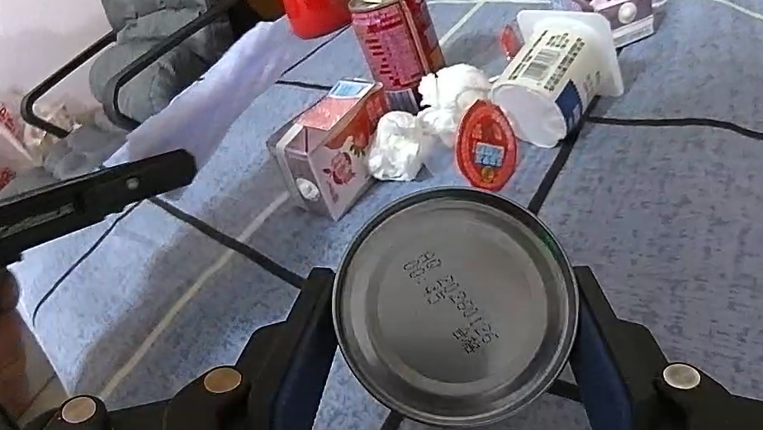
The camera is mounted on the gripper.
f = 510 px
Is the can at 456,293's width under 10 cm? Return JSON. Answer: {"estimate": true}
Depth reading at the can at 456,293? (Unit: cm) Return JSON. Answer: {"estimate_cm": 10.5}
